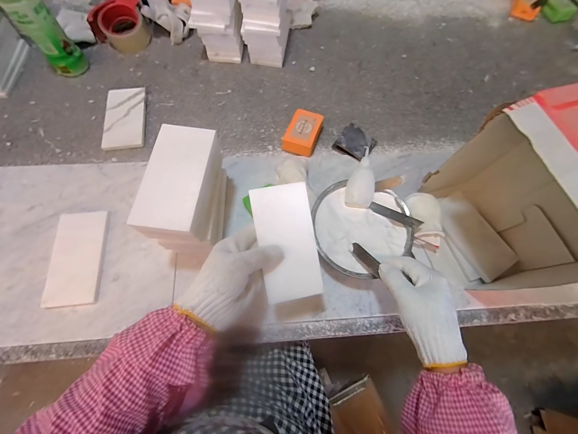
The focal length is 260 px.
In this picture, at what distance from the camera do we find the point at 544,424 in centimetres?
103.3

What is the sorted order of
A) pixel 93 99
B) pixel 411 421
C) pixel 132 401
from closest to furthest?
1. pixel 132 401
2. pixel 411 421
3. pixel 93 99

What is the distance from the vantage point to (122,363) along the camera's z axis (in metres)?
0.26

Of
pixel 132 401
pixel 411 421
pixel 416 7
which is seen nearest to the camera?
pixel 132 401

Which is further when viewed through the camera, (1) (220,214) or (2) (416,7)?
(2) (416,7)

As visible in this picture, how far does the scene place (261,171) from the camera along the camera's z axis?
0.50 m

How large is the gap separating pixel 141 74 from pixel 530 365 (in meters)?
1.84

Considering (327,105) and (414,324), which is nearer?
(414,324)

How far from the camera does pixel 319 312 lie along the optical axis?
41.1 centimetres

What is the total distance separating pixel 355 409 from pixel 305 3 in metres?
0.98

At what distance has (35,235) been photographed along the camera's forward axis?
1.422ft

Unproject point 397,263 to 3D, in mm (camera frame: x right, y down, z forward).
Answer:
(149, 63, 354)

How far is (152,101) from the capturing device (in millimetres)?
562

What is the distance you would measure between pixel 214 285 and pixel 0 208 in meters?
0.46

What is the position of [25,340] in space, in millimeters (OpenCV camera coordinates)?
(-392, 183, 383)

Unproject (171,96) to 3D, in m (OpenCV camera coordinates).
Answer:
(-0.260, -0.267, 0.572)

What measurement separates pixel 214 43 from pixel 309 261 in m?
0.55

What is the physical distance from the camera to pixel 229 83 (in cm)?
59.1

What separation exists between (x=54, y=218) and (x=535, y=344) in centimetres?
187.8

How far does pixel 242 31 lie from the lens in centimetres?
55.8

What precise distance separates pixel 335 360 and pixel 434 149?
3.029 ft

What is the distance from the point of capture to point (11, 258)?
1.369 ft
